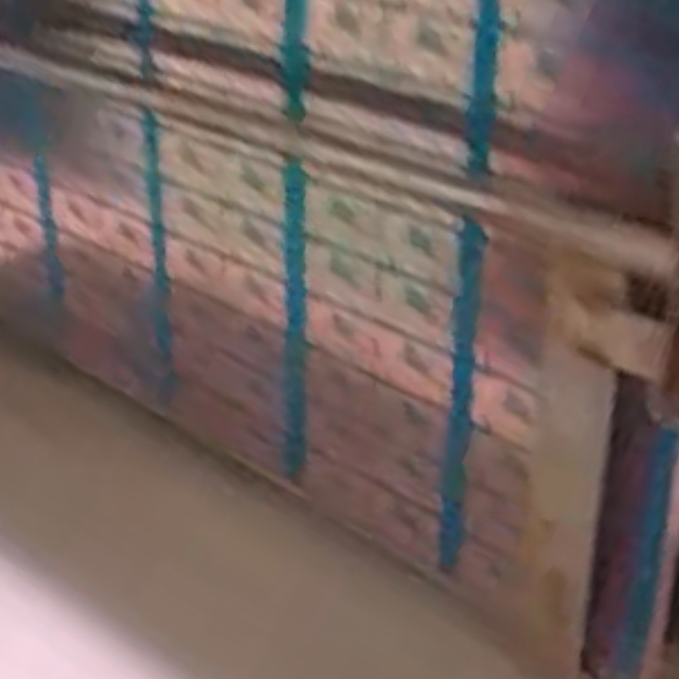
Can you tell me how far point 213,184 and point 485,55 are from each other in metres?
0.153

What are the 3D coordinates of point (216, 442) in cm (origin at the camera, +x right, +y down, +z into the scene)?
(-5.7, 4.8, 60.5)

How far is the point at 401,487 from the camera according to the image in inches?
20.53

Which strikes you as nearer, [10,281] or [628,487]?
[628,487]

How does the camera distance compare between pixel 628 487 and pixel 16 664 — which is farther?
pixel 16 664

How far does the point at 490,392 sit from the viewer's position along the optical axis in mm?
466

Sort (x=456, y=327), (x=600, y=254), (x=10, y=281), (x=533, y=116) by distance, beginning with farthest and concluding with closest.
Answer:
(x=10, y=281) → (x=456, y=327) → (x=533, y=116) → (x=600, y=254)

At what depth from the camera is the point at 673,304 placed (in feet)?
1.212

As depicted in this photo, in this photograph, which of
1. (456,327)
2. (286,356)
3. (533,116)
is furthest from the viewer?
(286,356)

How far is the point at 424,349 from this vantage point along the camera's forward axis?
48.5cm

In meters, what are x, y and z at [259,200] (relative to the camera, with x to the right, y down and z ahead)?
(-0.032, -0.055, 0.516)

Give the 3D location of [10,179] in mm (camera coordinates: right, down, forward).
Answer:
(-164, -80, 643)

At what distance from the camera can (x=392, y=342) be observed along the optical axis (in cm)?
49.5

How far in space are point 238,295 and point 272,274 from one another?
0.084 ft

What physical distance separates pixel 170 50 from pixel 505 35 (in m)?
0.171

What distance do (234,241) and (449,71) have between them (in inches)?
5.61

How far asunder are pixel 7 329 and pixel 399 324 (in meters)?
0.293

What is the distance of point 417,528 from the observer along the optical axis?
52.2 centimetres

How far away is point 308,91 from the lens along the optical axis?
1.595ft

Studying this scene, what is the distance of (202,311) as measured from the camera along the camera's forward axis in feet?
1.868

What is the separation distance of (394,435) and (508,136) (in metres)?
0.136

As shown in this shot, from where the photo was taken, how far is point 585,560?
45.7cm

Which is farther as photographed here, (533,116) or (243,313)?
(243,313)
